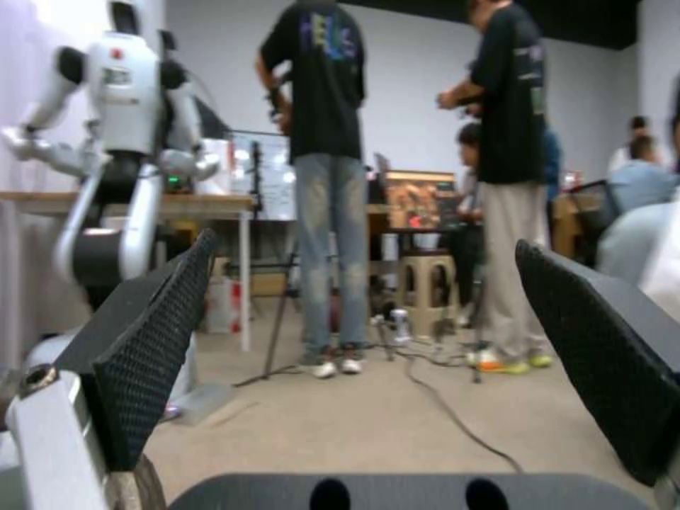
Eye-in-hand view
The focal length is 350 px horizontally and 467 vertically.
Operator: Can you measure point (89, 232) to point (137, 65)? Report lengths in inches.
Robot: In the real scene, point (89, 232) and point (137, 65) are separated by 23.3 inches, point to point.
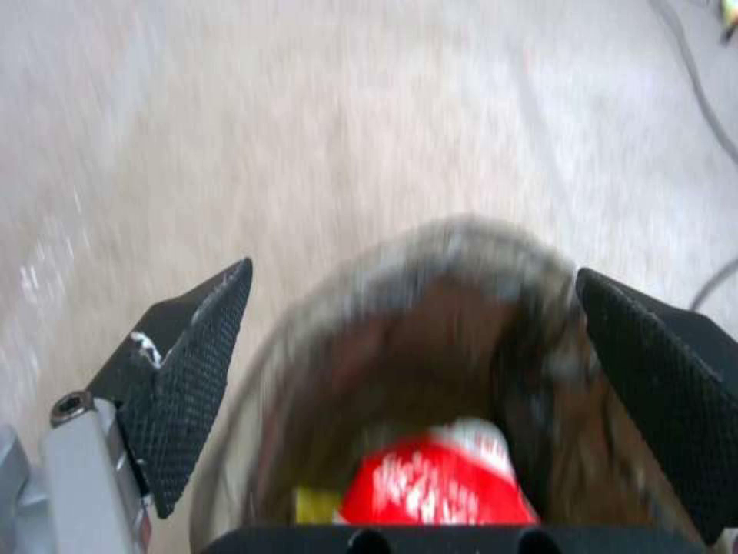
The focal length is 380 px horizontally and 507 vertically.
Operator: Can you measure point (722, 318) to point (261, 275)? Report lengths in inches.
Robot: In the real scene, point (722, 318) and point (261, 275) are separated by 29.7 inches, point to point.
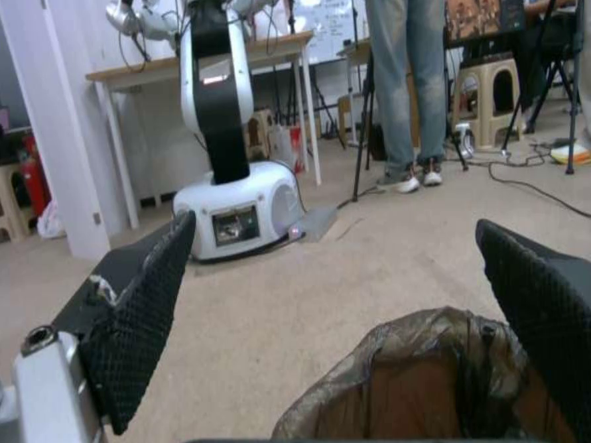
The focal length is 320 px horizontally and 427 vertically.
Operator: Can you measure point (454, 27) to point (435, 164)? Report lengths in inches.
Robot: In the real scene, point (454, 27) and point (435, 164) are separated by 29.3 inches, point to point.
